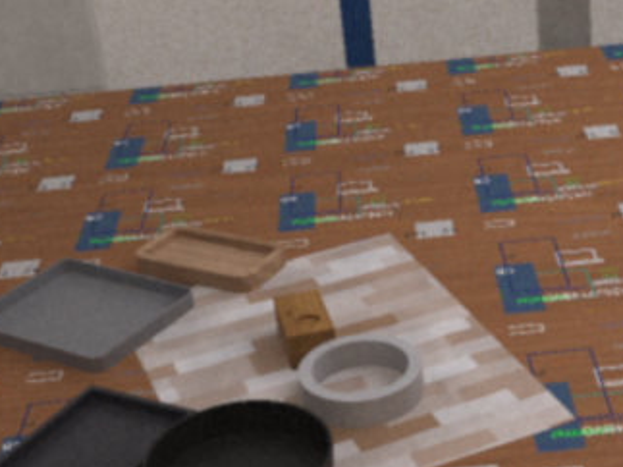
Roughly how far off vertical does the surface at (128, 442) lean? 90°
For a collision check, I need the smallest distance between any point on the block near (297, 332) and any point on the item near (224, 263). 7.6cm
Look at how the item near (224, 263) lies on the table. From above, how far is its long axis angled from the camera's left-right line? 33°
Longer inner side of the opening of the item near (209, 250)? 11.7cm
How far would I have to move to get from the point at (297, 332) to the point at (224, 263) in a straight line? 19.7cm
